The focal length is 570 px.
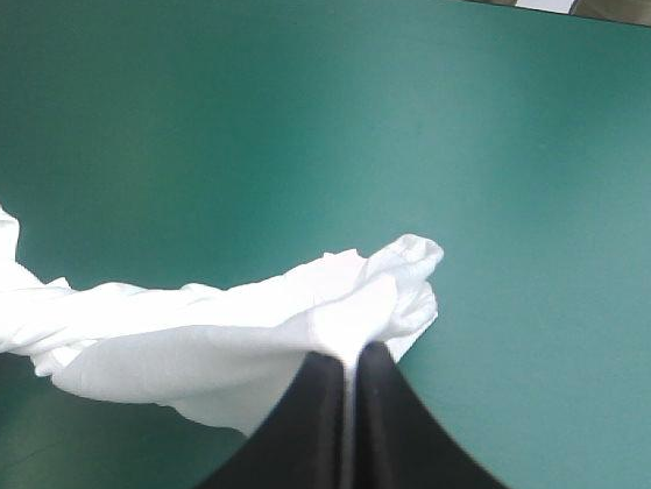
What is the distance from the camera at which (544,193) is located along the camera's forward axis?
448 mm

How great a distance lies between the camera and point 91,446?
405 mm

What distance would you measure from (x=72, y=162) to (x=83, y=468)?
0.814ft

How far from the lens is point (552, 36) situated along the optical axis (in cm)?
50.2

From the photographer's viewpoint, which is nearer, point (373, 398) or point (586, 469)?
point (373, 398)

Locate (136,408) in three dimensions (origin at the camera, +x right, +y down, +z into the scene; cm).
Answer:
(-13.2, 11.4, 41.2)

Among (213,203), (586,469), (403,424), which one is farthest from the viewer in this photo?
(213,203)

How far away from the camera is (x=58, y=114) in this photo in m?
0.519

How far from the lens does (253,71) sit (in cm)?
51.9

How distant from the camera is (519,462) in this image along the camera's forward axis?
1.235ft

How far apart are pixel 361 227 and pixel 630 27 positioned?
302 mm

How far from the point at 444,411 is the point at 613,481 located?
0.364 ft

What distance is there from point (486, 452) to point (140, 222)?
31.2 cm

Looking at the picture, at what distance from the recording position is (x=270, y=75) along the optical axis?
1.692 ft

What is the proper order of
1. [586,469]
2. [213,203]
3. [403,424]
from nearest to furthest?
[403,424] → [586,469] → [213,203]

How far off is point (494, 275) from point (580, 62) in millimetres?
213

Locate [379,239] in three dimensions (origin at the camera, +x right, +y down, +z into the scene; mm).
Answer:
(42, -4, 447)

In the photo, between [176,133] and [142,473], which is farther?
[176,133]

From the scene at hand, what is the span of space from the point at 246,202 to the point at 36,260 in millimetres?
171

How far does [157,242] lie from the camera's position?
46.3cm

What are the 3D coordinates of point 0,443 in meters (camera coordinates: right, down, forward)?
(-0.225, 0.138, 0.413)

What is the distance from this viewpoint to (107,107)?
518 millimetres

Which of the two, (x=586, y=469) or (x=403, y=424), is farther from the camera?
(x=586, y=469)
